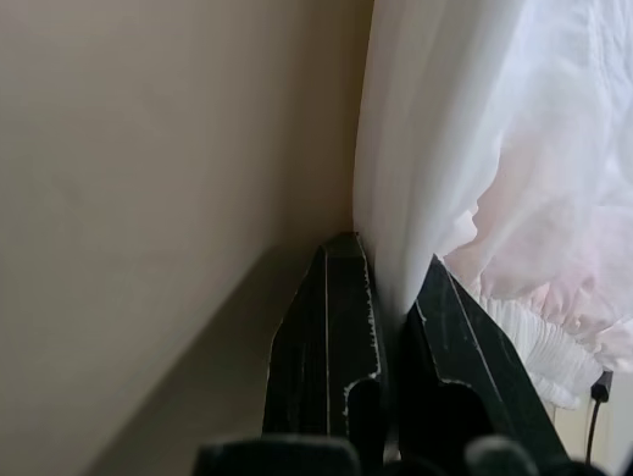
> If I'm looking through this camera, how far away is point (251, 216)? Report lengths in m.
About 0.083 m.
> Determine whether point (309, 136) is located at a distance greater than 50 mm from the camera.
Yep.
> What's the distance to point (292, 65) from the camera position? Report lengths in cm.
8.5 cm, roughly.
